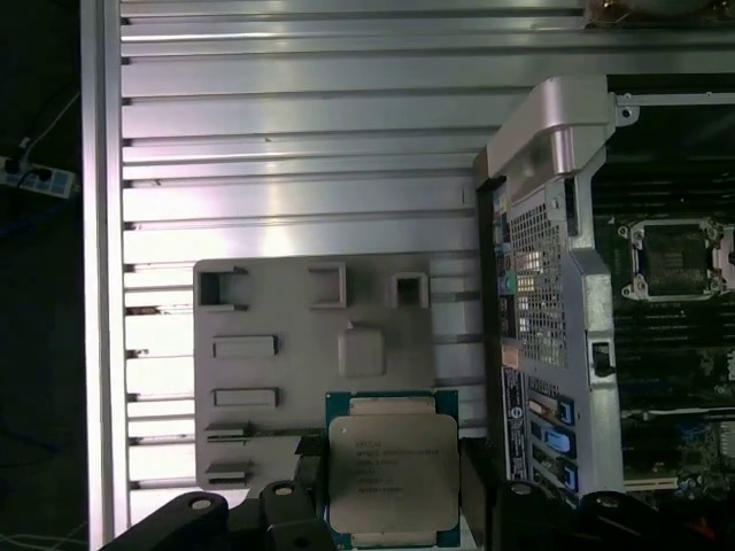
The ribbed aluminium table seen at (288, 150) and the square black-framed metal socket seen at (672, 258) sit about 15 in from each other.
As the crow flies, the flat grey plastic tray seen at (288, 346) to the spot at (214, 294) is 3 in.
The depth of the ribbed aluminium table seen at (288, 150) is 17 in.
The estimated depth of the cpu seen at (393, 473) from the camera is 6 in.
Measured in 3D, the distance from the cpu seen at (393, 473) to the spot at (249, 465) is 12 in.
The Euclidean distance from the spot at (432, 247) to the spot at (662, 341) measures 9 in.
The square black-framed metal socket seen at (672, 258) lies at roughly 16 in from the camera.
